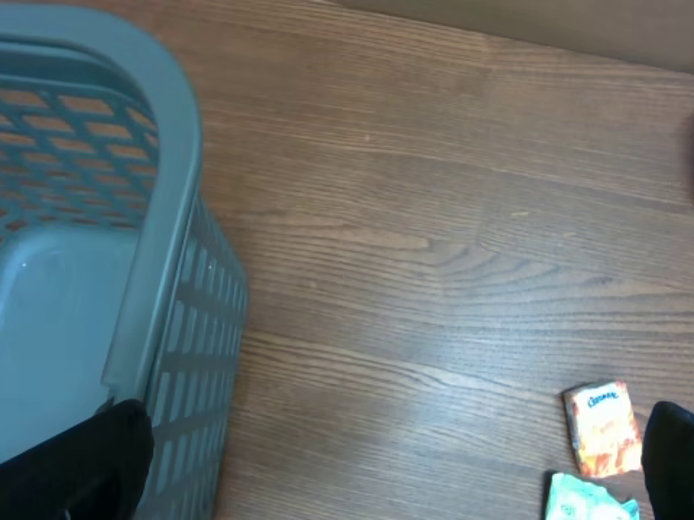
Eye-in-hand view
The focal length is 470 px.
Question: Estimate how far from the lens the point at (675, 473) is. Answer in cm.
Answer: About 7.2 centimetres from the camera.

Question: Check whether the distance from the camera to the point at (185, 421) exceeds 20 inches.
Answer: no

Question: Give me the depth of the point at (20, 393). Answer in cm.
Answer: About 45.1 centimetres.

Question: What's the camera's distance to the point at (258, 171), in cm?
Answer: That's 50.1 centimetres.

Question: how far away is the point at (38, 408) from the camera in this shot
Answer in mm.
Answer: I'd estimate 446 millimetres.

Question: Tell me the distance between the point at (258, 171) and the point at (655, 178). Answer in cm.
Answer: roughly 42.1 centimetres

